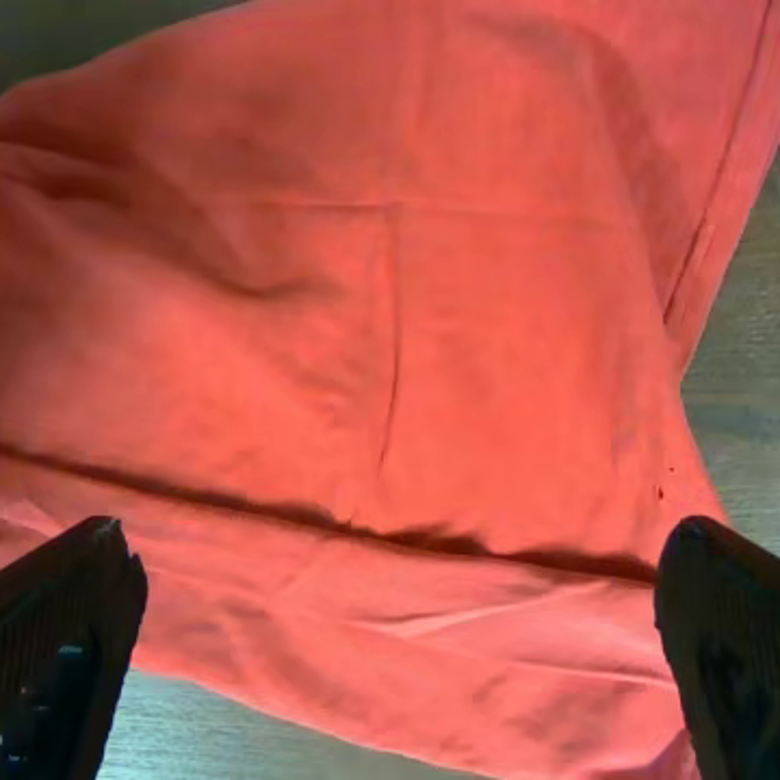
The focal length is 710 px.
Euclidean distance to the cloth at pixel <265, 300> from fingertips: 244 mm
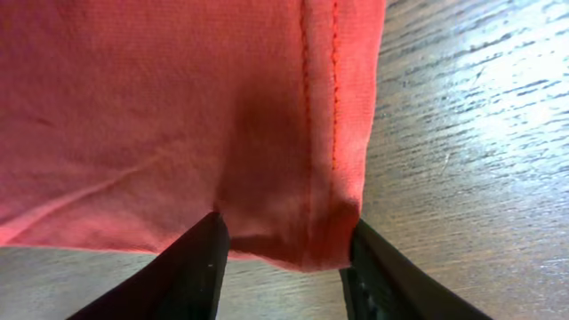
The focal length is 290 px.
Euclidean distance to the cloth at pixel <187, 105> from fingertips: 58 mm
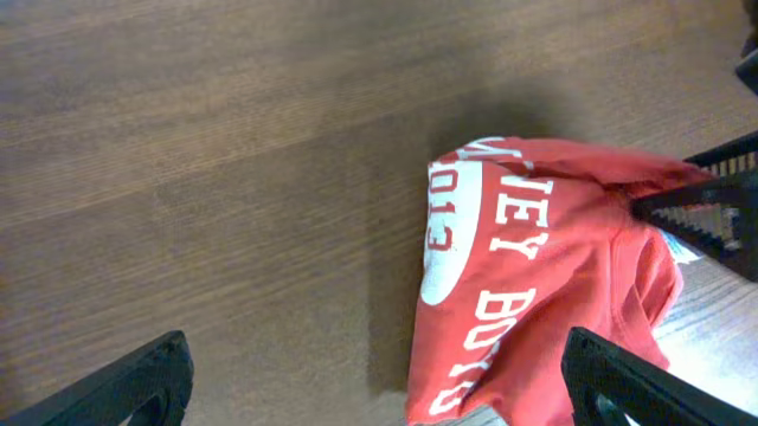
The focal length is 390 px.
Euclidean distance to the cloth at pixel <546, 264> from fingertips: 204 mm
